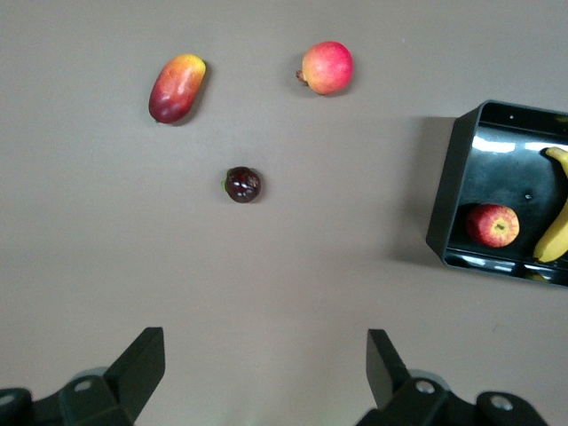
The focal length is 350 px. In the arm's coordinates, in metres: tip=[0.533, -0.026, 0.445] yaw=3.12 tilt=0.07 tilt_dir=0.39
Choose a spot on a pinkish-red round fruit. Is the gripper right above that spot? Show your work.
Pinkish-red round fruit: at (326, 71)
Spot straight below the gripper: (296, 222)
Gap right in the image ≈ 0.049 m
Gap up in the image ≈ 0.234 m
Image right, in the arm's axes = (cos(yaw), sin(yaw)) = (cos(3.12), sin(3.12)) = (-1.000, 0.022)
Image up, in the arm's axes = (-sin(yaw), cos(yaw)) = (-0.022, -1.000)
Move = gap right × image right + gap up × image up = 0.049 × (-1.000, 0.022) + 0.234 × (-0.022, -1.000) = (-0.054, -0.233) m
Goal = tip + move = (0.533, -0.026) + (-0.054, -0.233) = (0.479, -0.259) m
Distance to move = √((-0.054)² + (-0.233)²) = 0.239 m
Lined up (within 0.02 m)? 0.239 ≥ 0.02, so no
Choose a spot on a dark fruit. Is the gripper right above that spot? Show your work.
Dark fruit: at (241, 182)
Spot straight below the gripper: (296, 222)
Gap right in the image ≈ -0.086 m
Gap up in the image ≈ 0.074 m
Image right, in the arm's axes = (cos(yaw), sin(yaw)) = (cos(3.12), sin(3.12)) = (-1.000, 0.022)
Image up, in the arm's axes = (-sin(yaw), cos(yaw)) = (-0.022, -1.000)
Move = gap right × image right + gap up × image up = -0.086 × (-1.000, 0.022) + 0.074 × (-0.022, -1.000) = (0.084, -0.076) m
Goal = tip + move = (0.533, -0.026) + (0.084, -0.076) = (0.617, -0.102) m
Distance to move = √(0.084² + (-0.076)²) = 0.113 m
Lined up (within 0.02 m)? 0.113 ≥ 0.02, so no
